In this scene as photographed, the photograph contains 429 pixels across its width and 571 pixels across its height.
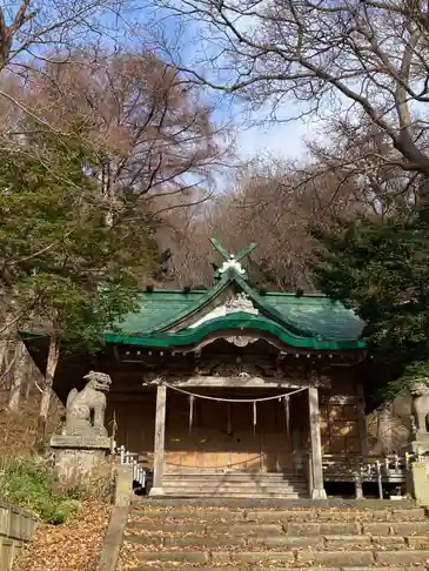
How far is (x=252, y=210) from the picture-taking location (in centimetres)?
1546

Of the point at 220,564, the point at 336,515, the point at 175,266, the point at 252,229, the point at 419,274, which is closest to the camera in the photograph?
the point at 220,564

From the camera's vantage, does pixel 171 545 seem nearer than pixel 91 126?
Yes

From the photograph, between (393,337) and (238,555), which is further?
(393,337)

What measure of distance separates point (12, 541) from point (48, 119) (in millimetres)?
5900

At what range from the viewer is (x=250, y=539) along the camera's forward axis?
8.92 metres

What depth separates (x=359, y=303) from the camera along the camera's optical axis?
53.3 ft

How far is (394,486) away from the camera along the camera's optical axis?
15470mm

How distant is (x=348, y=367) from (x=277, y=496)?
13.4ft

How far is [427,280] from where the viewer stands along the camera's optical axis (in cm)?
1481

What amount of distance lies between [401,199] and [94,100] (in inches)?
424

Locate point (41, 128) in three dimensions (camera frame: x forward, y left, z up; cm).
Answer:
(871, 237, 216)

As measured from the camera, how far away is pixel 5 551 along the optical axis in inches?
290

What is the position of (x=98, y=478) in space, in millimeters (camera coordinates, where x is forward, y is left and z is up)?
(11120, 2020, -3361)

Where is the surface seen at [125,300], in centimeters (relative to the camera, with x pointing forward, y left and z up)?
(1591, 223, -36)

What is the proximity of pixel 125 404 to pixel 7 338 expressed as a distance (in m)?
3.61

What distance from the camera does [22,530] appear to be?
8.17m

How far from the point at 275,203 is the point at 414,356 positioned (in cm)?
506

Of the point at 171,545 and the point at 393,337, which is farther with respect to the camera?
the point at 393,337

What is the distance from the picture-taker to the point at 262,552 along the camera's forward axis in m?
8.40

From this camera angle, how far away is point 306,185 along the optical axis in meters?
13.8

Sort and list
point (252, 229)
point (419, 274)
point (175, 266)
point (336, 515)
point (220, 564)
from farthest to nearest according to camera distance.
point (175, 266), point (252, 229), point (419, 274), point (336, 515), point (220, 564)

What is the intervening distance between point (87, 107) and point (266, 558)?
11.8 m
